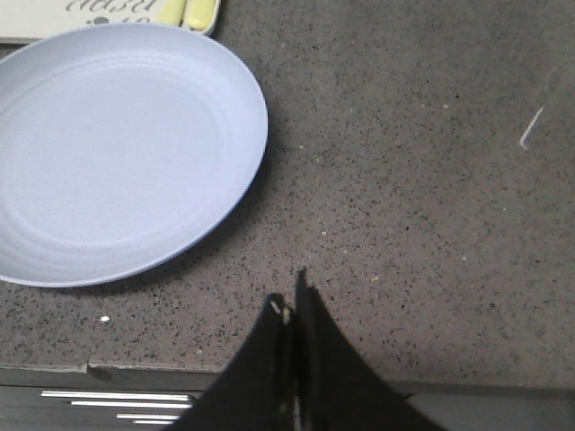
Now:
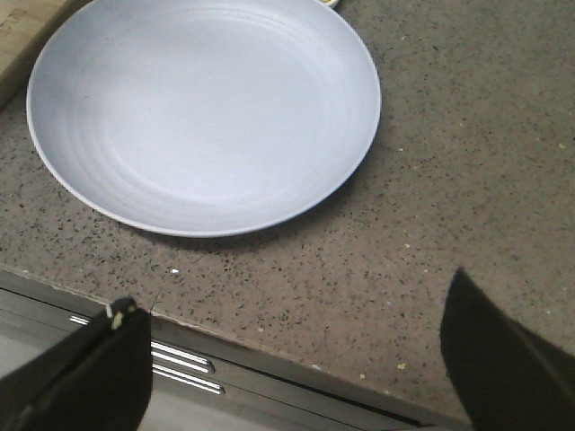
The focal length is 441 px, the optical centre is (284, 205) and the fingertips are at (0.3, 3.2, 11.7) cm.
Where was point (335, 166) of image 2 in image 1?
[239, 177]
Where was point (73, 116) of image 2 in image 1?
out of view
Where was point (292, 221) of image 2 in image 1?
[209, 239]
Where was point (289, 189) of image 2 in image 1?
[202, 211]
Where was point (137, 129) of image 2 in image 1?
[40, 193]
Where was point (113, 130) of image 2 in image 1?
[17, 200]
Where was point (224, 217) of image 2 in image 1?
[142, 254]
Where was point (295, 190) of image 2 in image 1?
[207, 210]
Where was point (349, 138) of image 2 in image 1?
[248, 149]
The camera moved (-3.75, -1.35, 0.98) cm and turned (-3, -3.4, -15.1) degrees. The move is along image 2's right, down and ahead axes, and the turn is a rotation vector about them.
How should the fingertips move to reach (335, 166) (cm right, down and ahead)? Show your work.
Match in image 1: (239, 177)
Lens distortion: small
Without the rotation = (239, 177) rotated by (3, 3.4, 15.1) degrees = (277, 147)
Disparity in x = 277 - 335 = -58 px
Pixels from centre = 277 - 284 = -7 px
Depth = (focal length · move right - pixels from centre · move ahead) / disparity = (441 · (-3.75) - (-7) · 0.98) / (-58) = (-1653.75 - (-6.86)) / (-58) = -1646.89 / (-58) = 28.4 cm
Right of the camera = (x - centre x) · depth / focal length = (335 - 284) · 28.4 / 441 = 3.3 cm
Down from the camera = (y - centre y) · depth / focal length = (166 - 205) · 28.4 / 441 = -2.5 cm
From the fingertips = (right, down, depth) - fingertips = (3.3, -2.5, 28.4) - (0.3, 3.2, 11.7) = (3.0, -5.7, 16.7) cm
If I closed now, would that point be between the fingertips? no
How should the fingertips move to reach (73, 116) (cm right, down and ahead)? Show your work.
Match in image 1: out of view, so can't triangulate
Depth ≈ 29.4 cm
Right of the camera ≈ -13.9 cm
Down from the camera ≈ -5.9 cm
From the fingertips = (right, down, depth) - fingertips = (-13.9, -5.9, 29.4) - (0.3, 3.2, 11.7) = (-14.2, -9.1, 17.7) cm
If I closed now, would that point be between the fingertips? no
